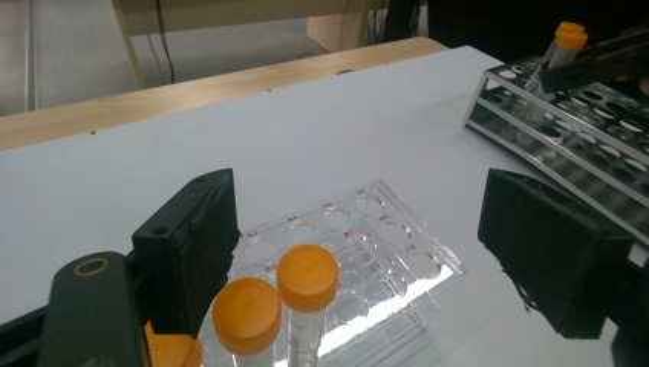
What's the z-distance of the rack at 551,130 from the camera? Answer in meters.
Roughly 0.332 meters from the viewpoint.

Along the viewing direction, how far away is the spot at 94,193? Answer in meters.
0.280 meters or so.

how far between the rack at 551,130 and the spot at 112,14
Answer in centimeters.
My estimate is 292.3 centimeters.

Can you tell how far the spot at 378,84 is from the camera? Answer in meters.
It's roughly 0.464 meters from the lens.

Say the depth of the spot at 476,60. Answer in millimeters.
555 millimeters from the camera.

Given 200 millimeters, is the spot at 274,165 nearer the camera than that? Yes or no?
no

